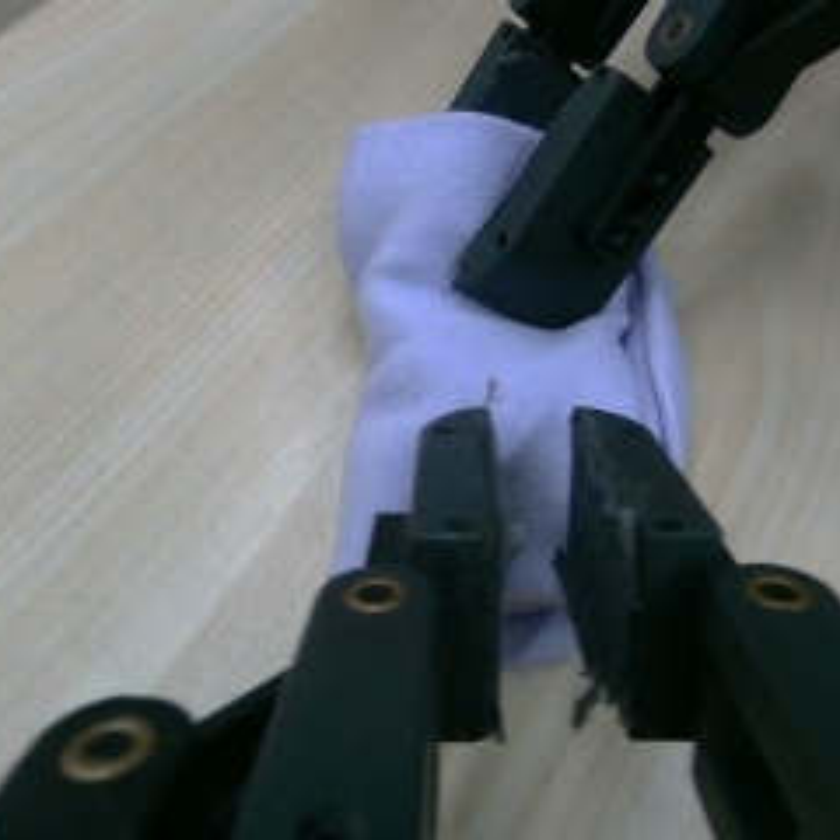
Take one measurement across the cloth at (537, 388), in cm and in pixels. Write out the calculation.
Real span ≈ 5.0 cm
Edges: (364, 387), (682, 390)
Apparent span = √((682 − 364)² + (390 − 387)²) = 318 px
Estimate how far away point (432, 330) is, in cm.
11.2
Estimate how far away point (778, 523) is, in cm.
13.3
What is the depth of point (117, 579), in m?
0.119
